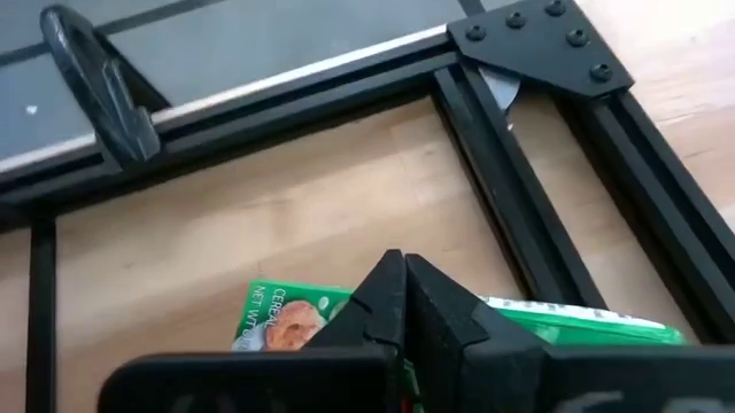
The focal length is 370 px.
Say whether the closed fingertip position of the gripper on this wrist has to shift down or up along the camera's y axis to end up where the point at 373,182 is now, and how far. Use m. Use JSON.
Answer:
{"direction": "up", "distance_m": 0.029}

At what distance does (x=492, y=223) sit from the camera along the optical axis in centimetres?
16.2

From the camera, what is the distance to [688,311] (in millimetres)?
136

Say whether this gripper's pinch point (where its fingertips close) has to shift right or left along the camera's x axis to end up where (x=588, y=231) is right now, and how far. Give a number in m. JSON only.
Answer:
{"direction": "right", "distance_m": 0.078}

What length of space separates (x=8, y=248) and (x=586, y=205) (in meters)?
0.264

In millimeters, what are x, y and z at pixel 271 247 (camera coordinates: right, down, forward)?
(-46, 19, 166)

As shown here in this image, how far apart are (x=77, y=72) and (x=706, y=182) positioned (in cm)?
25.5

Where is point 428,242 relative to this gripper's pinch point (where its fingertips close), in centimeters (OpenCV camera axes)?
(1.3, -0.3, 5.2)

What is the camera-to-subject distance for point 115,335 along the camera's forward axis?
157mm

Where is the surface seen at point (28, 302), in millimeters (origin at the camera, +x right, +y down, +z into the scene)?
(-155, 43, 165)

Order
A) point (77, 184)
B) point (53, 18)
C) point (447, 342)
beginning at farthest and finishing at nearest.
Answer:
point (77, 184), point (53, 18), point (447, 342)

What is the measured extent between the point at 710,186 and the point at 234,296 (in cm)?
20.4

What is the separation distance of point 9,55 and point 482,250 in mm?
1761

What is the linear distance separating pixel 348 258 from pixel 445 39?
0.380 ft

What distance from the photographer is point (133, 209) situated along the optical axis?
0.581ft

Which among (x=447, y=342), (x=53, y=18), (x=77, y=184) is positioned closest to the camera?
(x=447, y=342)

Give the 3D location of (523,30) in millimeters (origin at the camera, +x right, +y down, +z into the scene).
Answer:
(70, -83, 175)

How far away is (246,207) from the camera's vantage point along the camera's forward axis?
173mm

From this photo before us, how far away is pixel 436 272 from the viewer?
3.55 inches

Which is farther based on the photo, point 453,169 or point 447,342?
point 453,169

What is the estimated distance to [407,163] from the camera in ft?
0.574

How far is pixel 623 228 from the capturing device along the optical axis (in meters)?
0.152

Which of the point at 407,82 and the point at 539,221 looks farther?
the point at 407,82

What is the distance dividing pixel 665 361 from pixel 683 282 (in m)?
0.137

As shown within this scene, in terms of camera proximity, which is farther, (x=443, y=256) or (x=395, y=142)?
(x=395, y=142)

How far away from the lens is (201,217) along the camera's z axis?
173mm

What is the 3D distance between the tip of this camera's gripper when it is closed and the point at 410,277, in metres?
0.020
